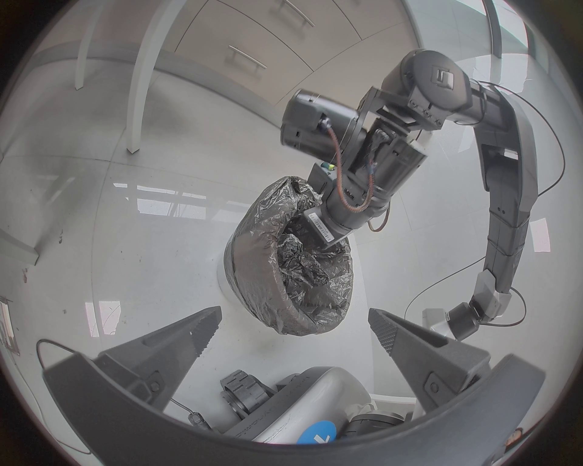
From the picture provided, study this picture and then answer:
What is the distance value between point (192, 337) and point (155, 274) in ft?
1.00

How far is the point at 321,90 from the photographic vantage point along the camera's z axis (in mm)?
517

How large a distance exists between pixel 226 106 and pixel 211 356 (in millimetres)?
851

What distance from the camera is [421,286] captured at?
77.5cm

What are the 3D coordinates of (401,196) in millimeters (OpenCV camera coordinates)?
(723, -240, 886)

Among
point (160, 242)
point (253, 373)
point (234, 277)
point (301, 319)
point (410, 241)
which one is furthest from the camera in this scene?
point (410, 241)

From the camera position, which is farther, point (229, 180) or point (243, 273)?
point (229, 180)

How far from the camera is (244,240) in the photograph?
0.665 ft

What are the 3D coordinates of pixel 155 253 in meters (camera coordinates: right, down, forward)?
(-0.286, 0.043, 0.266)

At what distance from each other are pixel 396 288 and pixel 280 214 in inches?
41.25

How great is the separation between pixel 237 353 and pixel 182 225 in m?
0.34

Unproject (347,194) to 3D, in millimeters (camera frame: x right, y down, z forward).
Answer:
(60, -41, 159)

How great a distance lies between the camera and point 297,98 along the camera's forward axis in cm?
10.0

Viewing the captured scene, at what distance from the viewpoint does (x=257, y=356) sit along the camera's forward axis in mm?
355

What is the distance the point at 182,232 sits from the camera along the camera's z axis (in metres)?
0.32

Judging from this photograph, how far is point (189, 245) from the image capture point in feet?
1.07

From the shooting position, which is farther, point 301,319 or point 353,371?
point 353,371

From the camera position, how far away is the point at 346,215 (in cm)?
16.9

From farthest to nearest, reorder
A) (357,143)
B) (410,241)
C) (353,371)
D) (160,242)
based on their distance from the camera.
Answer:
(410,241)
(353,371)
(160,242)
(357,143)

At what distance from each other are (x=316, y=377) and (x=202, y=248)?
376 millimetres

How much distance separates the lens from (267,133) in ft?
2.19

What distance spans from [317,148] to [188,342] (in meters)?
0.17

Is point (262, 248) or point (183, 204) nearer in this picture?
point (262, 248)
